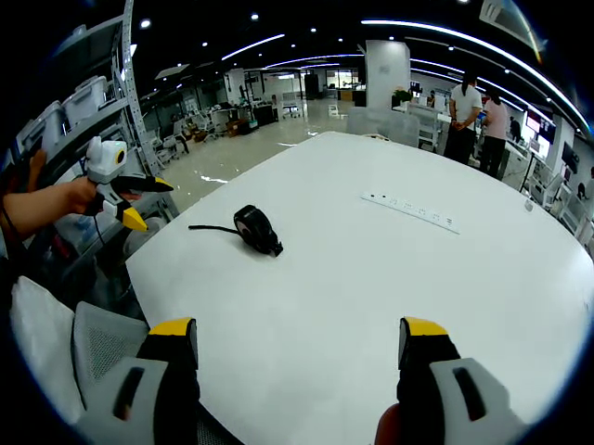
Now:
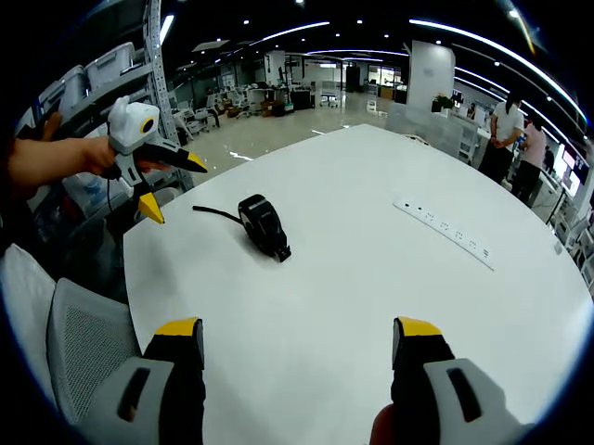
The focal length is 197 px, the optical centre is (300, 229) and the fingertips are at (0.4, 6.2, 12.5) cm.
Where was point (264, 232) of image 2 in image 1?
[259, 234]
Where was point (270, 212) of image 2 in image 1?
[262, 217]
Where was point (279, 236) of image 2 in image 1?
[272, 236]
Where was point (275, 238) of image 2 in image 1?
[268, 238]
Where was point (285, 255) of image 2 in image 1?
[278, 250]
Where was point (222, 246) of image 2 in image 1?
[223, 253]
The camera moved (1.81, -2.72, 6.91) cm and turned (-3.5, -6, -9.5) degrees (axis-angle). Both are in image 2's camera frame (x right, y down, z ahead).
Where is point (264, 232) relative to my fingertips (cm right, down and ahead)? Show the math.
Match in image 1: (259, 234)
Lens distortion: small
Without the rotation = (259, 234) rotated by (3.5, 6, 9.5) degrees = (281, 217)
Shift in x = 281 - 264 = 17 px
Pixels from centre = 281 - 300 = -19 px
Depth = (focal length × move right - pixels from centre × move ahead) / shift = (197 × 1.81 - (-19) × 6.91) / 17 = (356.57 - (-131.29)) / 17 = 487.86 / 17 = 28.7 cm
Right of the camera ≈ -5.4 cm
Down from the camera ≈ 0.5 cm
From the fingertips = (right, down, depth) - fingertips = (-5.4, 0.5, 28.7) - (0.4, 6.2, 12.5) = (-5.8, -5.7, 16.2) cm
Between the fingers? no
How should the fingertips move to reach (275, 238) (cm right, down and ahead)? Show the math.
Match in image 1: (268, 238)
Lens distortion: small
Without the rotation = (268, 238) rotated by (3.5, 6, 9.5) degrees = (289, 222)
Shift in y = 222 - 238 = -16 px
Pixels from centre = 222 - 229 = -7 px
Depth = (focal length × move down - pixels from centre × move ahead) / shift = (197 × (-2.72) - (-7) × 6.91) / (-16) = (-535.84 - (-48.37)) / (-16) = -487.47 / (-16) = 30.5 cm
Right of the camera ≈ -4.0 cm
Down from the camera ≈ 1.5 cm
From the fingertips = (right, down, depth) - fingertips = (-4.0, 1.5, 30.5) - (0.4, 6.2, 12.5) = (-4.4, -4.7, 18.0) cm
Between the fingers? no
